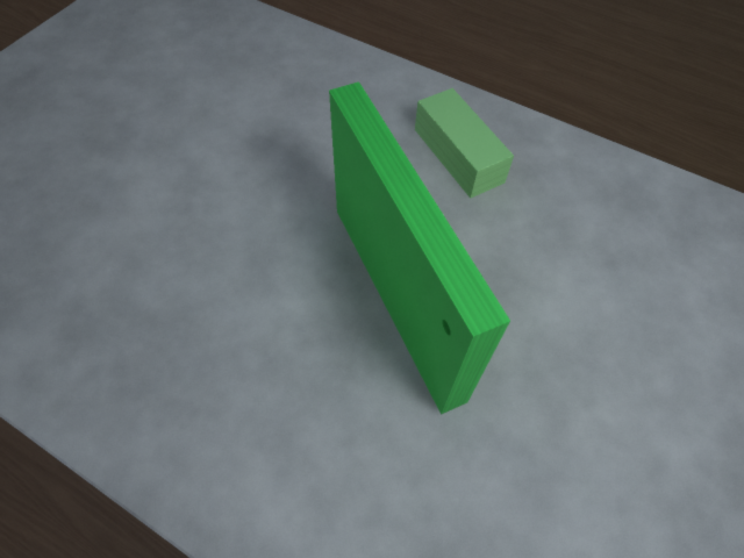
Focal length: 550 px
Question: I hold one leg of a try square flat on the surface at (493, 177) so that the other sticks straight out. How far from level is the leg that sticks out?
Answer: 0 degrees

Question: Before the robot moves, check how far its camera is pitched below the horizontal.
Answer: 59 degrees

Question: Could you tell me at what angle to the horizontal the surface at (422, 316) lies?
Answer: 90 degrees

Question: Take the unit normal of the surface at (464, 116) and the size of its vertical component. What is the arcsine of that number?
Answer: 90 degrees

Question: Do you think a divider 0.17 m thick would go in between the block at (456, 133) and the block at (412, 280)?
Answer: no

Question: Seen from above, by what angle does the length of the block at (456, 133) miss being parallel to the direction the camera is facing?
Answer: 30 degrees

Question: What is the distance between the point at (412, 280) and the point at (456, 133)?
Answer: 0.22 m

